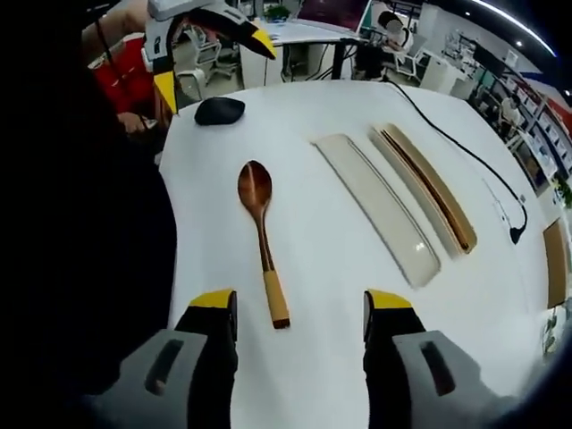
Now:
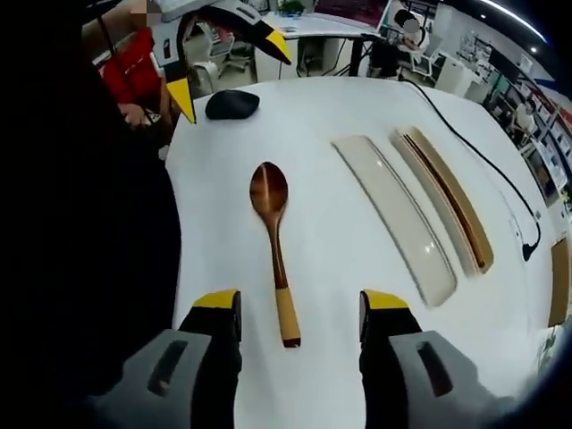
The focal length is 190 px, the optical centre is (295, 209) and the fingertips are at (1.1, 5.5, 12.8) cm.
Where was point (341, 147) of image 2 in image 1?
[322, 145]
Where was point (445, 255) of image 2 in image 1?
[426, 239]
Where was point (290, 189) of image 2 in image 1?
[274, 183]
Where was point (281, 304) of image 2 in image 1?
[268, 285]
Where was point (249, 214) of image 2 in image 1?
[238, 208]
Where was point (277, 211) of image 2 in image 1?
[263, 203]
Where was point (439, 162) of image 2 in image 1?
[417, 155]
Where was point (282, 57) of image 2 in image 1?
[268, 54]
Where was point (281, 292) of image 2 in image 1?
[268, 274]
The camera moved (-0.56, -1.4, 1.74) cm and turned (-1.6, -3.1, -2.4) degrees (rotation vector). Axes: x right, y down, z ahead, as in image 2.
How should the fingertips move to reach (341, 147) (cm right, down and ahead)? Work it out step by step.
Same point in image 1: (322, 145)
Lens distortion: small
Corrected for the turn = (322, 145) rotated by (1.6, 3.1, 2.4) degrees = (336, 140)
Parallax in y = 140 - 147 = -7 px, too small to triangulate
Depth: about 24.1 cm
Right of the camera: about 6.2 cm
Down from the camera: about -8.4 cm
Offset = (right, down, depth) - fingertips = (6.2, -8.4, 24.1) - (1.1, 5.5, 12.8) = (5.1, -13.9, 11.3) cm
Between the fingers? no
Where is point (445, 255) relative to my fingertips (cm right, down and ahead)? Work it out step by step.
Same point in image 1: (426, 239)
Lens distortion: too large to triangulate
Depth: about 16.8 cm
Right of the camera: about 17.8 cm
Down from the camera: about 5.4 cm
Offset = (right, down, depth) - fingertips = (17.8, 5.4, 16.8) - (1.1, 5.5, 12.8) = (16.7, -0.1, 4.0) cm
Between the fingers? no
